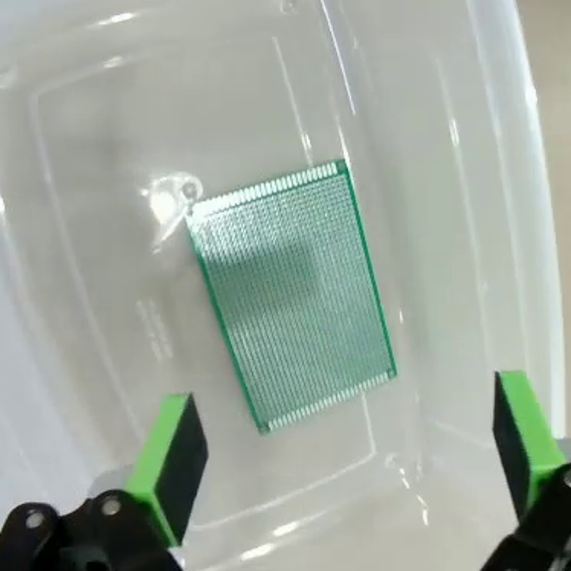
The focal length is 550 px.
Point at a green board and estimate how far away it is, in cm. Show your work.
Position in the image: (292, 295)
Opposite edges: (219, 322), (373, 272)
Size in pixels = √((373 - 219)² + (322 - 272)²) = 162 px
Physical size ≈ 8.2 cm
Depth = focal length · physical size / size in pixels = 550 · 8.2 / 162 = 27.8 cm
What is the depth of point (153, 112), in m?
0.23
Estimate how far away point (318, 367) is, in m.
0.28
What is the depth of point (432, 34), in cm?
20.4
